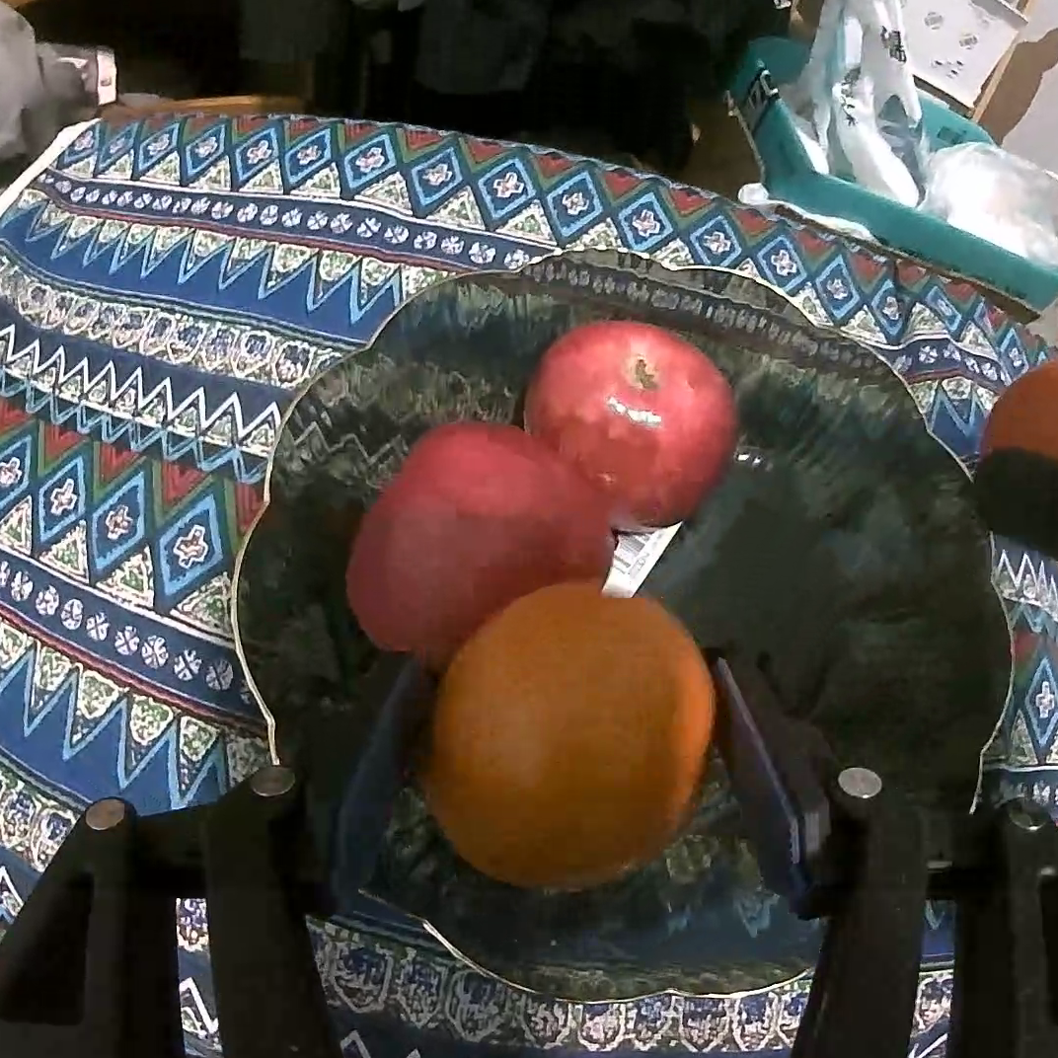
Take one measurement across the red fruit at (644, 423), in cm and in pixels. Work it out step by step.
Physical size ~ 6.6 cm
Opposite edges: (564, 335), (707, 491)
Size in pixels = sqrt((707 - 564)**2 + (491 - 335)**2) = 212 px
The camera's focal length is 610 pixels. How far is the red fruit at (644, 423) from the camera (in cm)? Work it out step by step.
Distance = focal length * physical size / size in pixels = 610 * 6.6 / 212 = 19.0 cm
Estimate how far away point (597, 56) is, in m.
0.450
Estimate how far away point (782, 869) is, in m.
0.067
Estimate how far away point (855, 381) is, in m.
0.210
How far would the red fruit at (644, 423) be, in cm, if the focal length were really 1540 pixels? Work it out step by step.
Distance = focal length * physical size / size in pixels = 1540 * 6.6 / 212 = 47.9 cm
